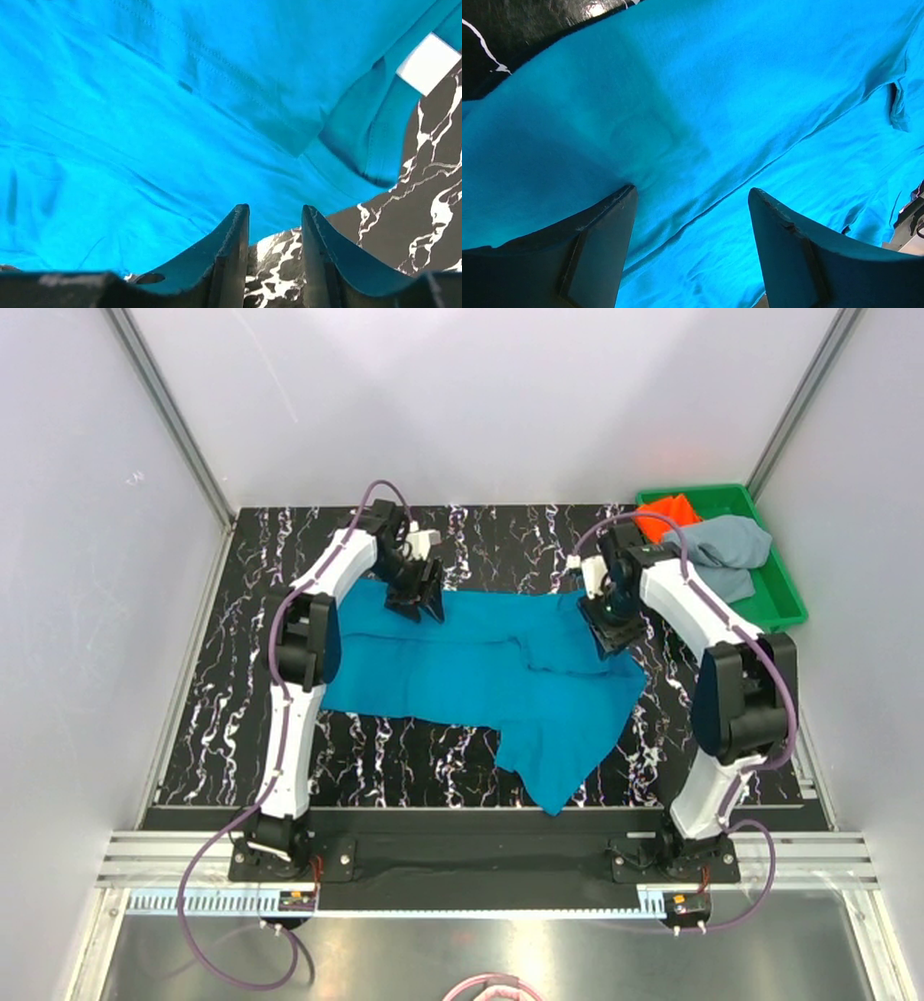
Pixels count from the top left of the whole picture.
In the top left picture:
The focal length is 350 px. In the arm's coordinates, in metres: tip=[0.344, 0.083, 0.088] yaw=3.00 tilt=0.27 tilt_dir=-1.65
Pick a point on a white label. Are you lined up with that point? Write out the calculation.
White label: pixel (428, 64)
Going straight down, the gripper lands at: (277, 125)
Gap right in the image ≈ 0.082 m
Gap up in the image ≈ 0.039 m
Image right, in the arm's axes = (cos(yaw), sin(yaw)) = (cos(3.00), sin(3.00)) = (-0.990, 0.141)
Image up, in the arm's axes = (-sin(yaw), cos(yaw)) = (-0.141, -0.990)
Move = gap right × image right + gap up × image up = 0.082 × (-0.990, 0.141) + 0.039 × (-0.141, -0.990) = (-0.087, -0.027) m
Target = tip + move = (0.344, 0.083) + (-0.087, -0.027) = (0.257, 0.056) m
Length of the move = √((-0.087)² + (-0.027)²) = 0.091 m
Lined up (within 0.02 m)? 0.091 ≥ 0.02, so no
